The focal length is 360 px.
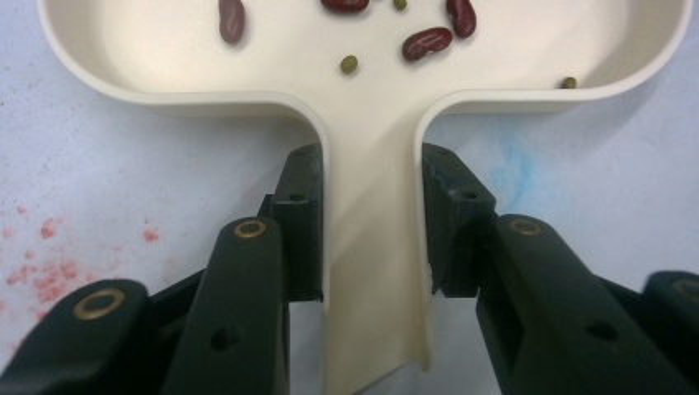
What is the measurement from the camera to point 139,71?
0.335ft

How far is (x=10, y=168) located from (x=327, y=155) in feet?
0.354

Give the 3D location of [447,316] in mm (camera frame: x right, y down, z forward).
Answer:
(29, 36, 106)

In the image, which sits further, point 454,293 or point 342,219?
point 342,219

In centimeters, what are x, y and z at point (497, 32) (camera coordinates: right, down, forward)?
(4.3, -4.9, 10.5)

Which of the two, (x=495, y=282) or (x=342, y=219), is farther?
(x=342, y=219)

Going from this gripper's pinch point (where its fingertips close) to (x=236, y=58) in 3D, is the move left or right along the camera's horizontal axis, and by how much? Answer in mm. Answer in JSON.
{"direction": "left", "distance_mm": 37}

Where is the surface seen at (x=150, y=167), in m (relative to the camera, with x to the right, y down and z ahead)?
(-0.064, -0.010, 0.114)

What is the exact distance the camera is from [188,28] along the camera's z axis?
104 millimetres

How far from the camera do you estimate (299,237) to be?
0.066 metres

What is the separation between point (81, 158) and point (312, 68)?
3.16 inches

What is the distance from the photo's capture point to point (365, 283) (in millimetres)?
99

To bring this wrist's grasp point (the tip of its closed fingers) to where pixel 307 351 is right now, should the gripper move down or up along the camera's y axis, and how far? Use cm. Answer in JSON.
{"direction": "down", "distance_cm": 4.9}

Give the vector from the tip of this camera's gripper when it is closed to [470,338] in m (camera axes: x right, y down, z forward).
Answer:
(0.032, 0.048, 0.001)

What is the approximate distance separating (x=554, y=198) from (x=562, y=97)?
0.123ft

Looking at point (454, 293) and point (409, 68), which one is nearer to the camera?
point (454, 293)

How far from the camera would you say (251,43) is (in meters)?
0.104

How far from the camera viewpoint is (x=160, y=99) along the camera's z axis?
84 millimetres

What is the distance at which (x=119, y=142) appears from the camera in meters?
0.114

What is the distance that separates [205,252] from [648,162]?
0.143 m

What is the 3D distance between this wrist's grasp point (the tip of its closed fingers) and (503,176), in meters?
0.044

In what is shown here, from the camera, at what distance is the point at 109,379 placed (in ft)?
0.129

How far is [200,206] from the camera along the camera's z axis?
4.44 inches

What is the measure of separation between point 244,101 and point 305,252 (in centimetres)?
4.1

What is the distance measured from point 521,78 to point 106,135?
13.0 centimetres
